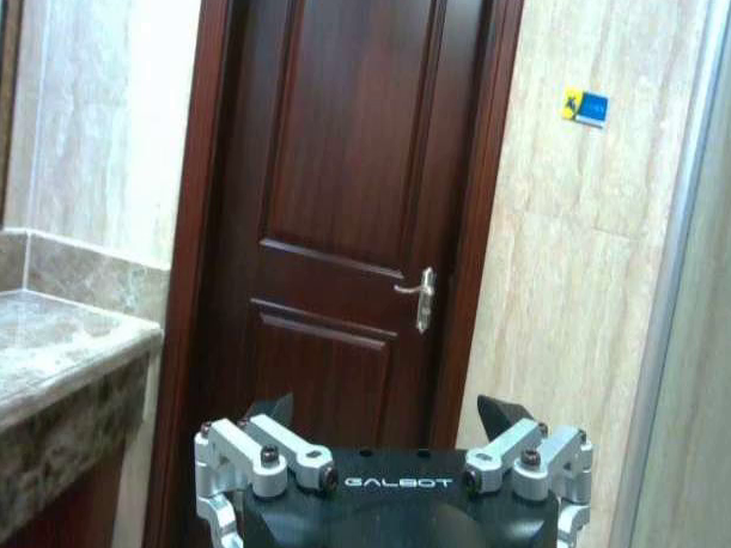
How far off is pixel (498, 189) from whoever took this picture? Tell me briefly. Pixel (498, 189) is at a depth of 105.5 centimeters.
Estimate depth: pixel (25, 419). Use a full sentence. The estimated depth of pixel (25, 419) from the camera is 57.2 centimeters.
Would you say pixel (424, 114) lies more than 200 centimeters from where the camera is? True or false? False
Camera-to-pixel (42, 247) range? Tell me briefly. The image puts pixel (42, 247) at a depth of 99.0 centimeters.
